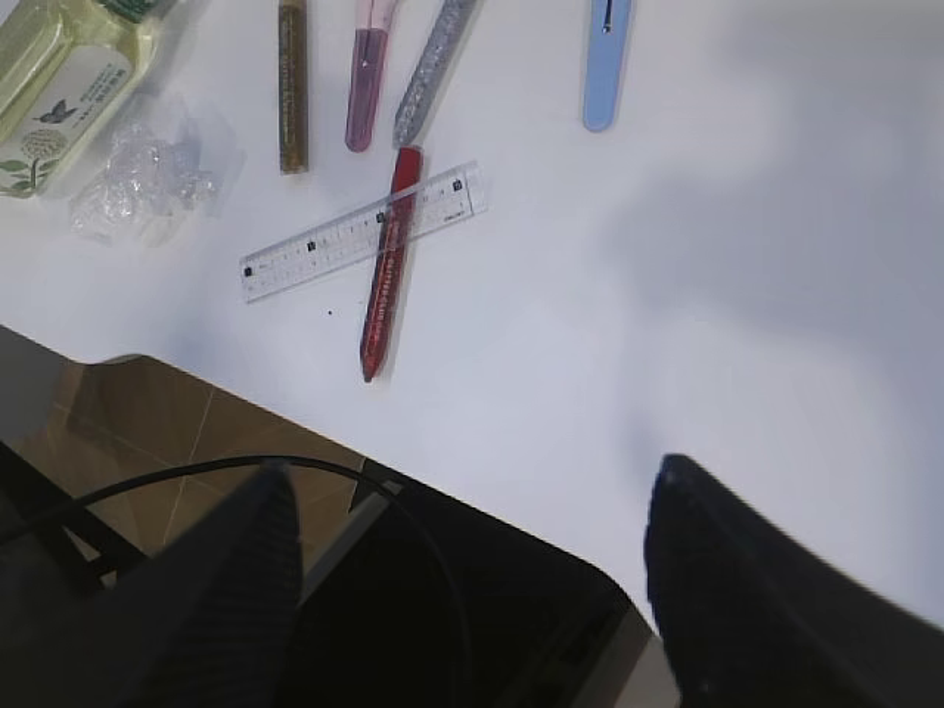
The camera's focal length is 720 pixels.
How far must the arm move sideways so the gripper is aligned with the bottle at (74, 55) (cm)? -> 23.1 cm to the left
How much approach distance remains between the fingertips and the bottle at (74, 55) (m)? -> 0.377 m
